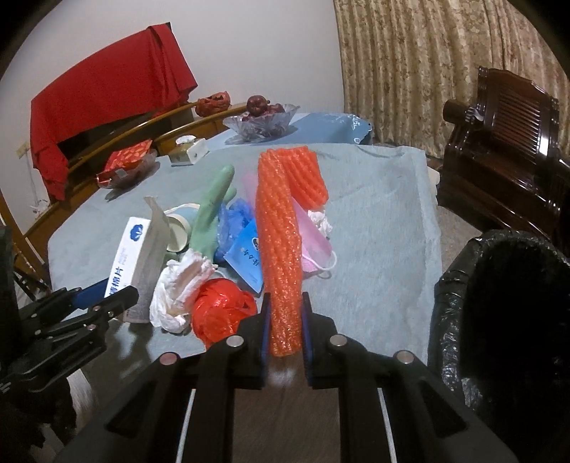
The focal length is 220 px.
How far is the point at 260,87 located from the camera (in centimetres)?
165.7

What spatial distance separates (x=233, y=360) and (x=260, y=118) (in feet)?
2.146

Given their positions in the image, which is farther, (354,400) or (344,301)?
(344,301)

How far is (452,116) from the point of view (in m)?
0.768

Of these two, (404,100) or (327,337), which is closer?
(327,337)

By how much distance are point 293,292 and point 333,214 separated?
20.0 cm

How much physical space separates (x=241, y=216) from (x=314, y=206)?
0.266ft

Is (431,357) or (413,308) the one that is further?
(413,308)

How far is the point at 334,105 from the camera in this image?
2.167 m

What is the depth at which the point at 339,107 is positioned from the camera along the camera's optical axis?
7.288 feet

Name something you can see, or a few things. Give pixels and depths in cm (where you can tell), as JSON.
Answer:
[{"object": "red packet", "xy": [124, 160], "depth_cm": 59.3}, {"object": "grey-blue tablecloth", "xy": [374, 213], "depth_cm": 27.5}, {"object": "glass fruit bowl", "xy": [263, 120]}, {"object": "dark wooden chair", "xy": [499, 149]}, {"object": "green rubber glove", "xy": [210, 213], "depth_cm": 22.3}, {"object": "long orange bubble-wrap roll", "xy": [278, 232]}]

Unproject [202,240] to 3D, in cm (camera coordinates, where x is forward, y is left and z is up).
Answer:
(22.1, 8.7, -0.9)

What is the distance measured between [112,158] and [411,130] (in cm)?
229.1

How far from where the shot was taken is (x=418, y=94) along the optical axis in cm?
144.0

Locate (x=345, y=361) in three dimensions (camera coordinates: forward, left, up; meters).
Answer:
(0.065, -0.021, -0.045)

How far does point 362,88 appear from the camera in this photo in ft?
6.248

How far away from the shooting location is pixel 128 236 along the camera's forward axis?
0.155 metres

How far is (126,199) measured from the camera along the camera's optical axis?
0.526 metres
